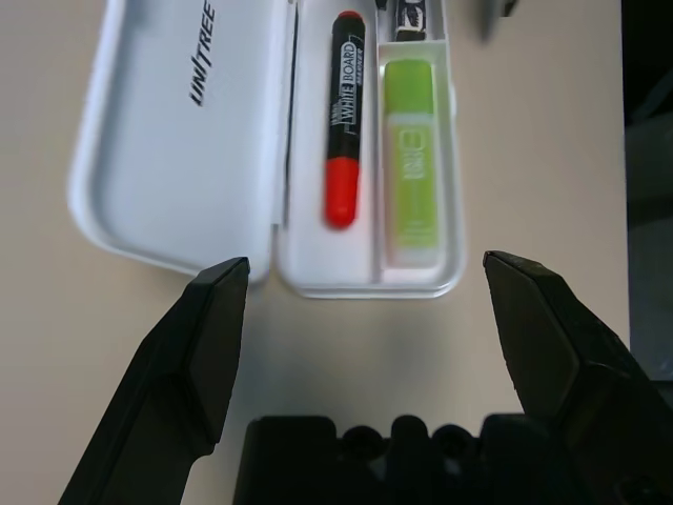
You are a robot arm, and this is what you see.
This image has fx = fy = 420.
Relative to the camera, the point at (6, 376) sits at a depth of 19.1 centimetres.
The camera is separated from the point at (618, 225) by 19.9 centimetres.
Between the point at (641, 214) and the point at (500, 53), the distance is 24.2 centimetres.
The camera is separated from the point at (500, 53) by 23.3 centimetres.
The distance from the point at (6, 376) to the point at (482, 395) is 21.6 centimetres.
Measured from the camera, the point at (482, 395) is 18.0 centimetres away.
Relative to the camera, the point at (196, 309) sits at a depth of 9.3 centimetres.
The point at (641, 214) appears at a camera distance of 37.2 centimetres.
